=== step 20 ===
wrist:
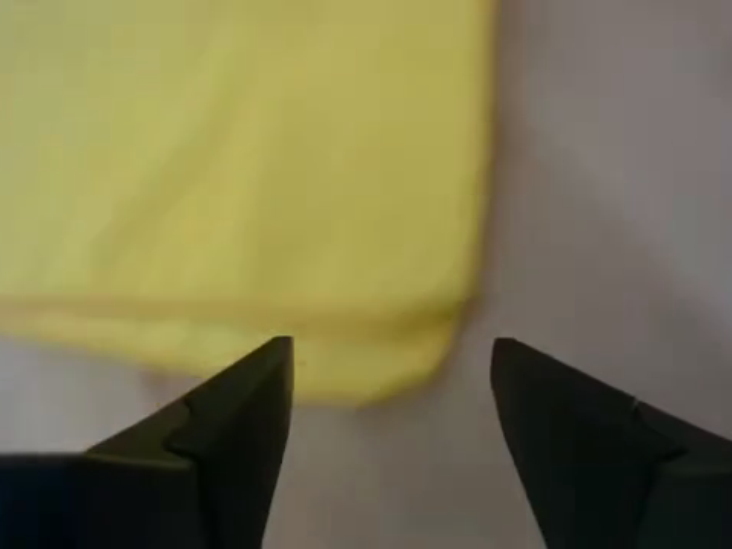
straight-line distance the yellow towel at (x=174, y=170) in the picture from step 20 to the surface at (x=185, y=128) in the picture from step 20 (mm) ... 17
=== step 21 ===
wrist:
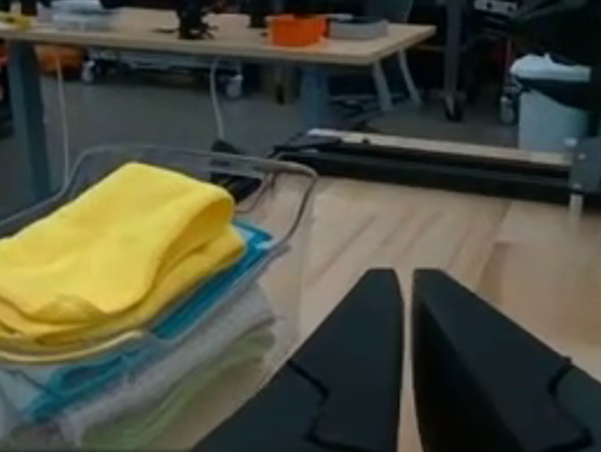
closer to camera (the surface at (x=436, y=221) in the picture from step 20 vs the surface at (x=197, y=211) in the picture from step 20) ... surface at (x=436, y=221) in the picture from step 20
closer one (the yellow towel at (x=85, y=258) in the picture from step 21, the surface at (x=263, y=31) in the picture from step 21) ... yellow towel at (x=85, y=258) in the picture from step 21
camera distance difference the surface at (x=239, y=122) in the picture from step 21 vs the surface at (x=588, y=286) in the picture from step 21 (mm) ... 3435
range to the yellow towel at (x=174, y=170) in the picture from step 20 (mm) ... 182
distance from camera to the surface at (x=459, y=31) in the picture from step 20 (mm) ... 164
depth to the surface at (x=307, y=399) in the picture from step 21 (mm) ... 68
